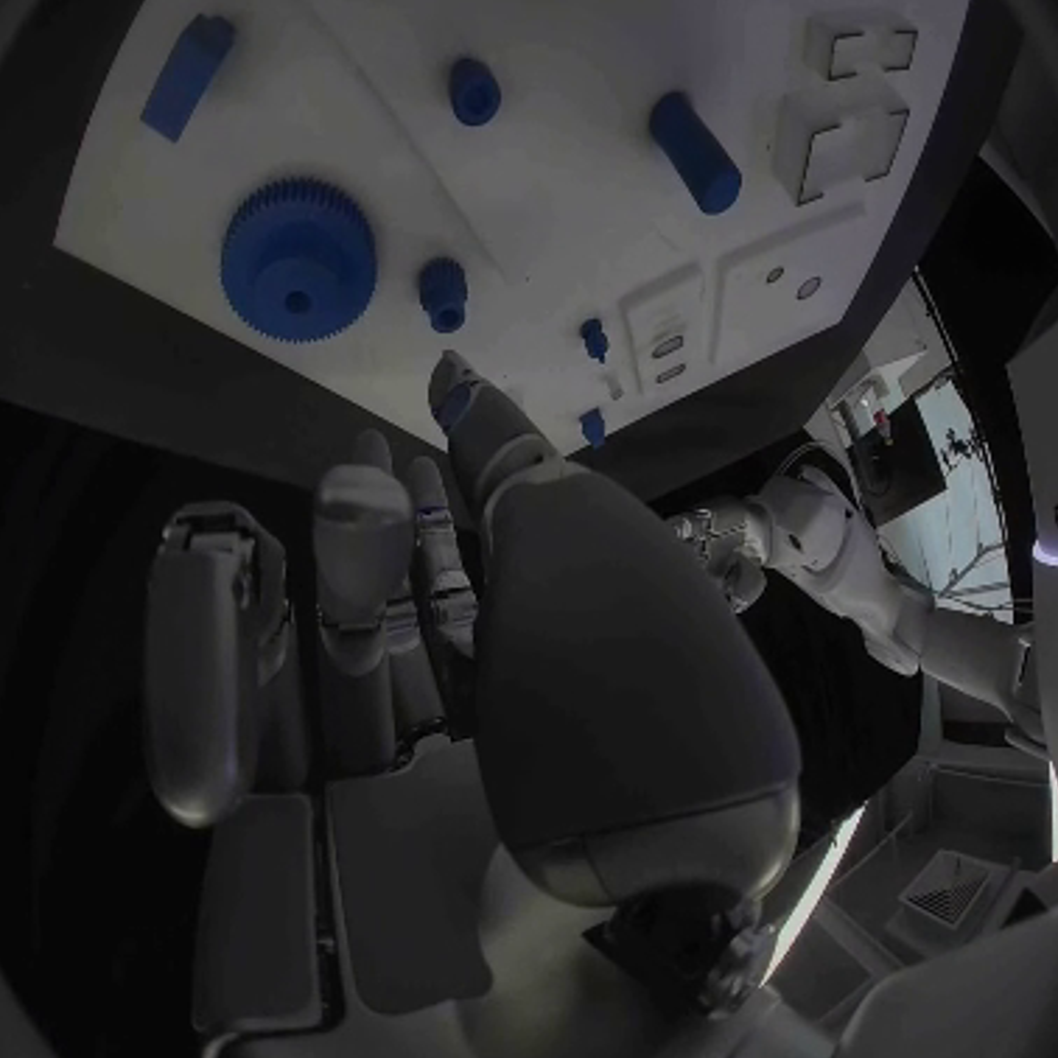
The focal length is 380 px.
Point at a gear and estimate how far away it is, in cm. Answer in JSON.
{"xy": [295, 261], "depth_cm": 10.4}
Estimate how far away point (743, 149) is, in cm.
12.3
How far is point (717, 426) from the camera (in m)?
0.450
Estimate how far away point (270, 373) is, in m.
0.168
